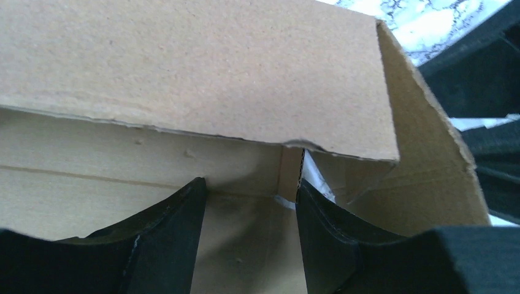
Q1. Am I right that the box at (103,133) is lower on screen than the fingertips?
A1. No.

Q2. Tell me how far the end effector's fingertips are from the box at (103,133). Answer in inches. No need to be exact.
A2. 3 in.

